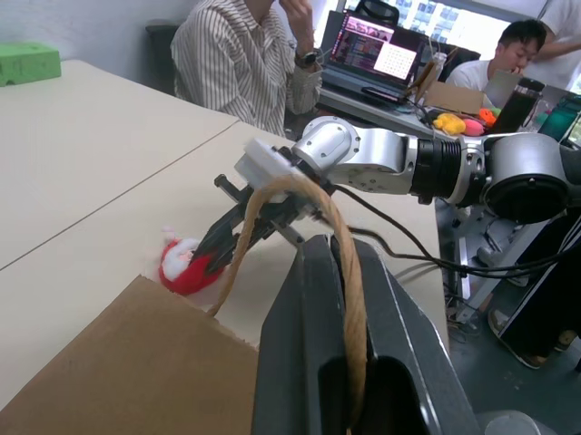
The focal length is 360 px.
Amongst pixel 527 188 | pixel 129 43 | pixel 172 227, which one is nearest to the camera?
pixel 527 188

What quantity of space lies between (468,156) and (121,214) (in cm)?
36.6

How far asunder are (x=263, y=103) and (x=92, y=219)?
0.842 meters

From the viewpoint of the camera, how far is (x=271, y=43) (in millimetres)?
1105

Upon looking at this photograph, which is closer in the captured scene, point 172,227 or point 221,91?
point 172,227

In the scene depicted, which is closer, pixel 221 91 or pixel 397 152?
pixel 397 152

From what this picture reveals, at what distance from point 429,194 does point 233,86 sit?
806mm

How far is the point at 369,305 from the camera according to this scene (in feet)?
0.214

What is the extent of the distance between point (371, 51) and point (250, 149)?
4.149 feet

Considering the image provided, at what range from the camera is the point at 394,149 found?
0.336 meters

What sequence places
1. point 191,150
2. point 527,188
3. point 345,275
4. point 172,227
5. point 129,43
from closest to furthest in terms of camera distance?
point 345,275
point 527,188
point 172,227
point 191,150
point 129,43

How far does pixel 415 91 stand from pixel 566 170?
1.120 m

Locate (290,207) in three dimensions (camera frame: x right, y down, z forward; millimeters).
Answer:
(4, -11, 306)

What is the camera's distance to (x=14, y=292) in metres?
0.288

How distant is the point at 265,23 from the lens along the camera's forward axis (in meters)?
1.081

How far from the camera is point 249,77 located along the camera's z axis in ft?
3.544

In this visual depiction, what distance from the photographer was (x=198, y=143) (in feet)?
1.991

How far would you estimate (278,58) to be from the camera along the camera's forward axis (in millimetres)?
1134

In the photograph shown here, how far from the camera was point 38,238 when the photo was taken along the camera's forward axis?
34.1 centimetres

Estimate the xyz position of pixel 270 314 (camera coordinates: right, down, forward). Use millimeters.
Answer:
(-3, 19, 72)

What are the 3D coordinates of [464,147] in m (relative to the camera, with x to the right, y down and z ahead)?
(0.168, -0.069, 0.333)

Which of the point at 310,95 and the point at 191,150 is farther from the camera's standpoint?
the point at 310,95

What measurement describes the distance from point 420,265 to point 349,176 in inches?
7.84
